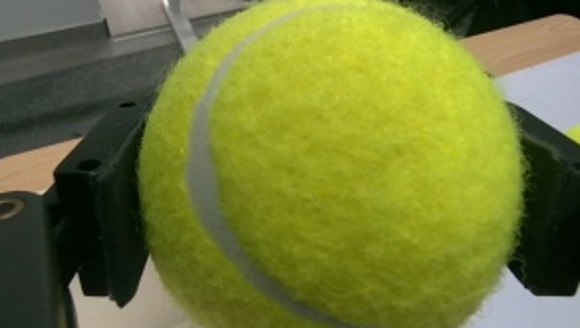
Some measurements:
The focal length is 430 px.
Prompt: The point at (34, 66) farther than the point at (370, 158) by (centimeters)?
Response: 146.7

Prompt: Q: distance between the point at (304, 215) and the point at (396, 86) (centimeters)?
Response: 2.4

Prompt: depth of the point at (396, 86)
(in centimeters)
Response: 6.7

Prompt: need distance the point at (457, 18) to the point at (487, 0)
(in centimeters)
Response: 12.0

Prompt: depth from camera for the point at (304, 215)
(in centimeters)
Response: 6.4

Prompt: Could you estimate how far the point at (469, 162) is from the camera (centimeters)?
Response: 6.8

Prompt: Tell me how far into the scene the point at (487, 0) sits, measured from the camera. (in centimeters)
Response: 153.7

